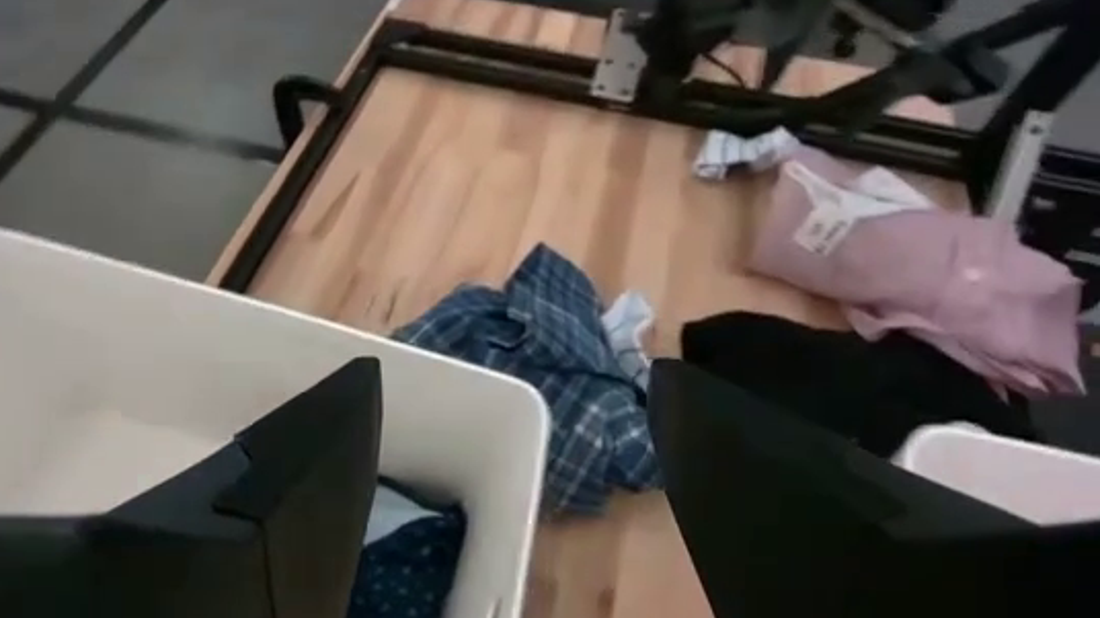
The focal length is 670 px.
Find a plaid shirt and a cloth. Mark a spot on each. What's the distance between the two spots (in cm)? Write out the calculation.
Plaid shirt: at (524, 331), depth ≈ 52.4 cm
Cloth: at (930, 272), depth ≈ 60.7 cm
Difference across the image ≈ 38.6 cm
Depth difference = 60.7 − 52.4 = 8.3 cm
Straight-line distance = √(difference across the image² + depth difference²) = √(38.6² + 8.3²) = 39.5 cm
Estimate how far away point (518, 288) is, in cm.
56.3
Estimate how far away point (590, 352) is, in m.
0.523
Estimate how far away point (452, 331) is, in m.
0.527
